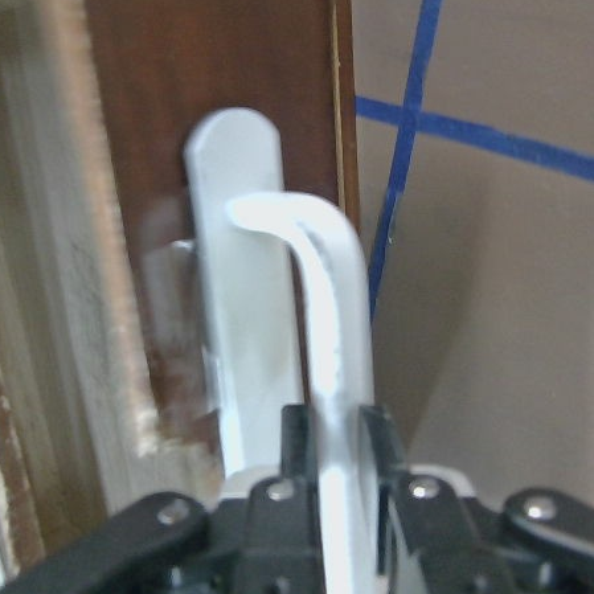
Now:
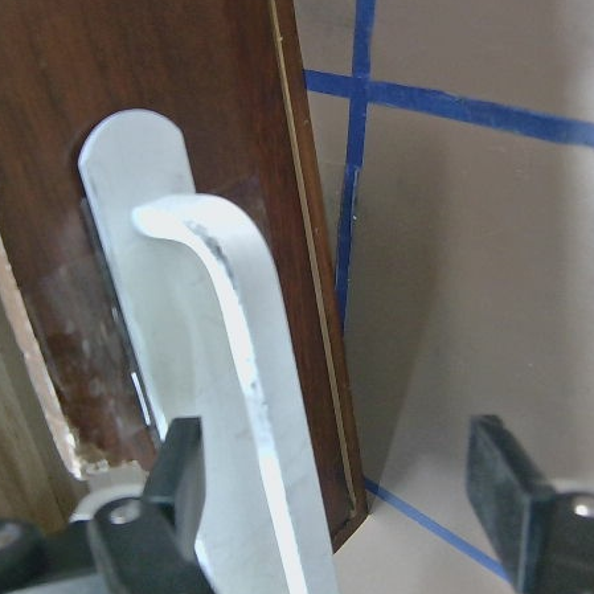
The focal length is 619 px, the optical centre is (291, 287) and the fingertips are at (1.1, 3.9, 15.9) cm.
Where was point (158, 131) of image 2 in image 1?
[260, 130]
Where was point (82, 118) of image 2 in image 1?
[195, 110]
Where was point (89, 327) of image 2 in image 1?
[179, 308]
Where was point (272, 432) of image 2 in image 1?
[345, 424]
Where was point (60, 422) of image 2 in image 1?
[143, 397]
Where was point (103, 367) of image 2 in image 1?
[187, 347]
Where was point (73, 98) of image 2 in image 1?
[189, 91]
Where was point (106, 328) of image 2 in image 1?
[195, 311]
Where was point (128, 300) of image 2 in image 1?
[219, 286]
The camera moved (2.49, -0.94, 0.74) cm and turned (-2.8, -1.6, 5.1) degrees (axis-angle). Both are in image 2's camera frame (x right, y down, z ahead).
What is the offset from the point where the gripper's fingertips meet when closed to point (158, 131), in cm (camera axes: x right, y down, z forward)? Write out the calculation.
Match in image 1: (260, 130)
Lens distortion: small
With the camera's turn undone = (260, 130) rotated by (2.8, 1.6, -5.1) degrees = (262, 100)
Parallax in x = 262 − 158 = 104 px
Pixels from centre = 262 − 291 = -29 px
Depth = (focal length × move right − pixels from centre × move ahead) / parallax = (619 × 2.49 − (-29) × 0.74) / 104 = (1541.31 − (-21.46)) / 104 = 1562.77 / 104 = 15.0 cm
Right of the camera = (x − centre x) × depth / focal length = (158 − 291) × 15.0 / 619 = -3.2 cm
Down from the camera = (y − centre y) × depth / focal length = (131 − 287) × 15.0 / 619 = -3.8 cm
From the fingertips = (right, down, depth) − fingertips = (-3.2, -3.8, 15.0) − (1.1, 3.9, 15.9) = (-4.3, -7.7, -0.9) cm
Between the fingers? no
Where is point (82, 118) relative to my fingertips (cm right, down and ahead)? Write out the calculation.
Match in image 1: (195, 110)
Lens distortion: small
With the camera's turn undone = (195, 110) rotated by (2.8, 1.6, -5.1) degrees = (194, 86)
Parallax in x = 194 − 82 = 112 px
Pixels from centre = 194 − 291 = -97 px
Depth = (focal length × move right − pixels from centre × move ahead) / parallax = (619 × 2.49 − (-97) × 0.74) / 112 = (1541.31 − (-71.78)) / 112 = 1613.09 / 112 = 14.4 cm
Right of the camera = (x − centre x) × depth / focal length = (82 − 291) × 14.4 / 619 = -4.9 cm
Down from the camera = (y − centre y) × depth / focal length = (118 − 287) × 14.4 / 619 = -3.9 cm
From the fingertips = (right, down, depth) − fingertips = (-4.9, -3.9, 14.4) − (1.1, 3.9, 15.9) = (-6.0, -7.8, -1.5) cm
Between the fingers? no
